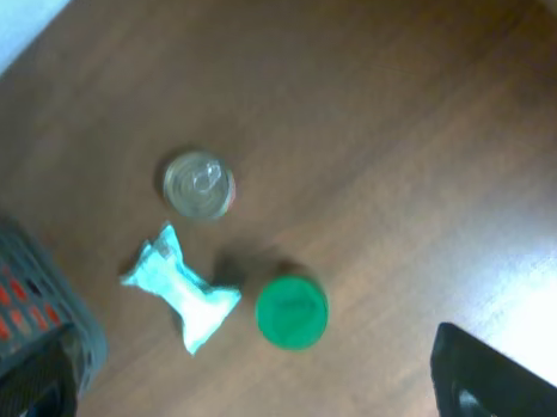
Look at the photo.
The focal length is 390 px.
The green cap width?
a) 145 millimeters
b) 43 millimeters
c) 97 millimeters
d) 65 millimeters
d) 65 millimeters

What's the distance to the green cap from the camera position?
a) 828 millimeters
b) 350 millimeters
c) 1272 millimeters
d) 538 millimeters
b) 350 millimeters

